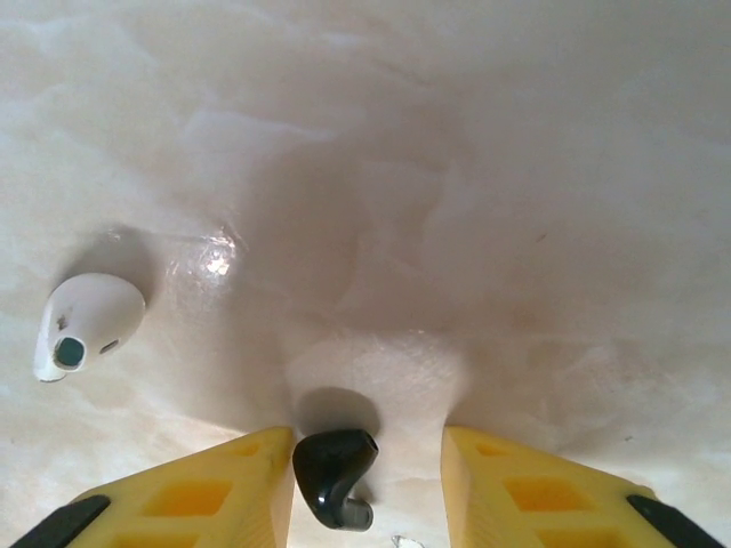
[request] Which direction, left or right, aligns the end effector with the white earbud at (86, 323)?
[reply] Left.
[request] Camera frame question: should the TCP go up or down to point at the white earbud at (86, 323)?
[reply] Up.
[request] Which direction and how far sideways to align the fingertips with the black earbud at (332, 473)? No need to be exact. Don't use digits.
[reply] Left by seven millimetres.
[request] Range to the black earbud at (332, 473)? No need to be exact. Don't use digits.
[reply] Eighty-seven millimetres.
